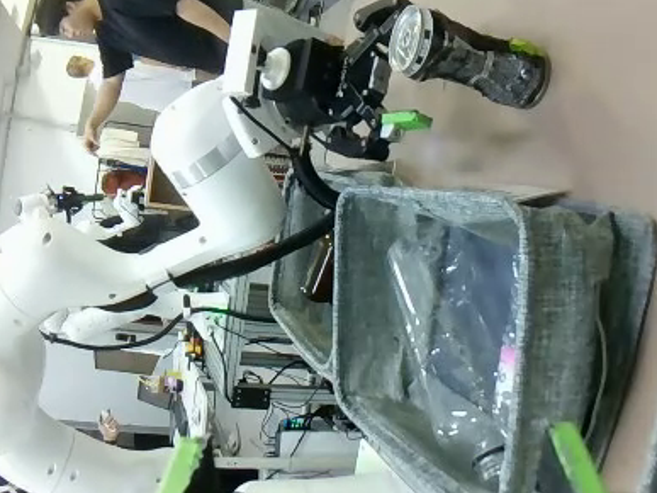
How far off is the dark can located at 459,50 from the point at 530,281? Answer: 212 millimeters
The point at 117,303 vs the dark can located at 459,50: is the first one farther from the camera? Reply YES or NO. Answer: YES
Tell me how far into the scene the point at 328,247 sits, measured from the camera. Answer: 855 millimeters
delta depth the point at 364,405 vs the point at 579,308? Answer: 240 millimeters
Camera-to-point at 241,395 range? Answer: 2333 millimeters
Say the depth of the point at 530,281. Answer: 328 millimeters
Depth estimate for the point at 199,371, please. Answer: 2526 millimeters
